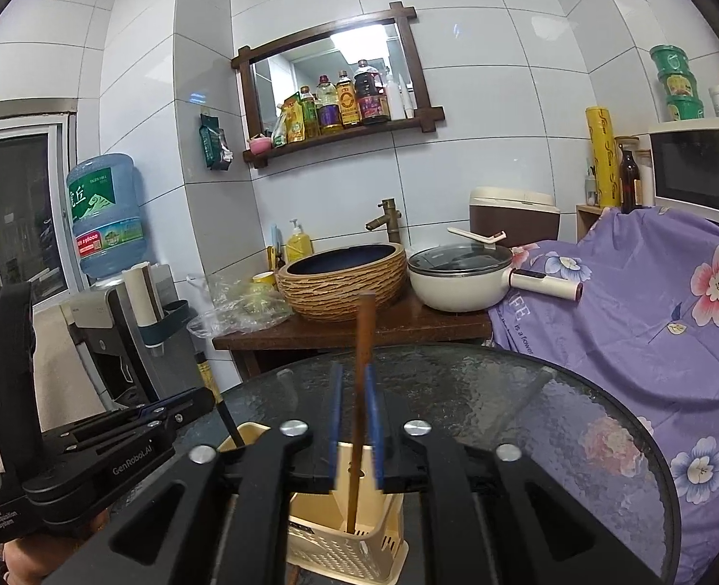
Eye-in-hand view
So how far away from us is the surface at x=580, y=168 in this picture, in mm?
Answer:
approx. 848 mm
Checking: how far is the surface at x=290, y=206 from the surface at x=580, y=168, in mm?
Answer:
approx. 1172 mm
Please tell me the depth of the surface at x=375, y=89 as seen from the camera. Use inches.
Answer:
approx. 32.5 in
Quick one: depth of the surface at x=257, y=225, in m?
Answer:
approx. 1.153 m
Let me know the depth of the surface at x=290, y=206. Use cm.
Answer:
approx. 113.1 cm
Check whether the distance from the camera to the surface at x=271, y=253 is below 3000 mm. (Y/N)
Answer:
Y
